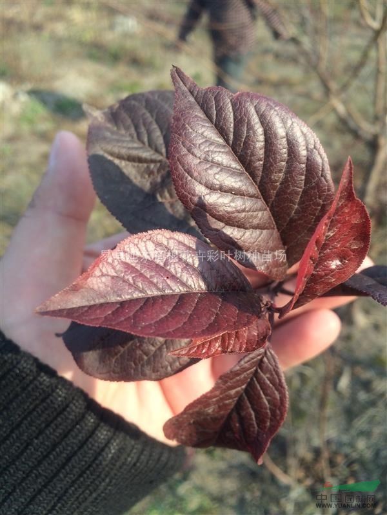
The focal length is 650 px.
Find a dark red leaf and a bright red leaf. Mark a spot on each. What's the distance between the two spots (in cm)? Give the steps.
Dark red leaf: at (160, 290), depth ≈ 20.3 cm
Bright red leaf: at (333, 245), depth ≈ 20.7 cm
Gap in the image plane ≈ 5.7 cm
Depth gap = 20.7 − 20.3 = 0.4 cm
Distance = √(gap in the image plane² + depth gap²) = √(5.7² + 0.4²) = 5.7 cm
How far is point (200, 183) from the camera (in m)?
0.22
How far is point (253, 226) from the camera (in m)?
0.23
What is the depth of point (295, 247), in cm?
23.5
